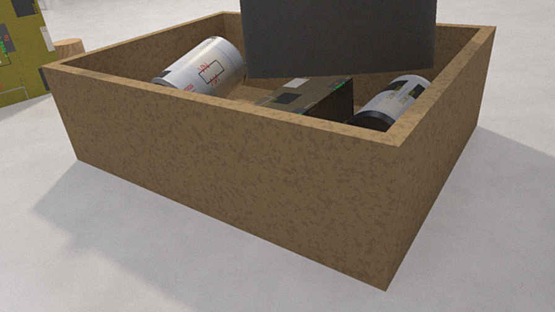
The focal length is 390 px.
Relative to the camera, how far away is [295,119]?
26.5 cm

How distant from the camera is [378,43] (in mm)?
327

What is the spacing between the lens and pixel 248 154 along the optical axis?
0.301 m

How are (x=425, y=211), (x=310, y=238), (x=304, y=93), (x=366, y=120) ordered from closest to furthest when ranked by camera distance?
(x=310, y=238) < (x=425, y=211) < (x=366, y=120) < (x=304, y=93)

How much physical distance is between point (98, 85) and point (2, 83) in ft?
1.339

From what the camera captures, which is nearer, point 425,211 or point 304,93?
point 425,211

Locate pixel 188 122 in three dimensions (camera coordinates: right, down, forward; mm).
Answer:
(-73, -27, 326)

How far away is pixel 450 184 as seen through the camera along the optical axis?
0.389m

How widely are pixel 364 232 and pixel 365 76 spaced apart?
0.314 meters

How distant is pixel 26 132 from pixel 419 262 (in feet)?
1.842

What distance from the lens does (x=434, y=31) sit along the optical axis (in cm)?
37.2

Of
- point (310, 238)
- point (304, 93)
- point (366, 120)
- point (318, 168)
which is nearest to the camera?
point (318, 168)

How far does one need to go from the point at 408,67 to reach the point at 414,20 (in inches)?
1.55

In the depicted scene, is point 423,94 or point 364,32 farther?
point 364,32

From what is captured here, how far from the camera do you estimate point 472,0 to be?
1149 millimetres

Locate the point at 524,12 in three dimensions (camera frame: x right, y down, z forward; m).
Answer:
(0.612, -0.357, 0.977)

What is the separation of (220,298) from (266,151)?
0.113 meters

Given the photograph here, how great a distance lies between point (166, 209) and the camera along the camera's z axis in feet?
1.276

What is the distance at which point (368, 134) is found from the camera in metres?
0.239

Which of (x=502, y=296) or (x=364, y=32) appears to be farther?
(x=364, y=32)

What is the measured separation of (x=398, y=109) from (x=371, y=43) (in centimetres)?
9.3

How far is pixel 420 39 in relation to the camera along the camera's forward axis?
0.346 metres

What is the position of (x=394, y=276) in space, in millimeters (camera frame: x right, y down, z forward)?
(87, 90, 295)
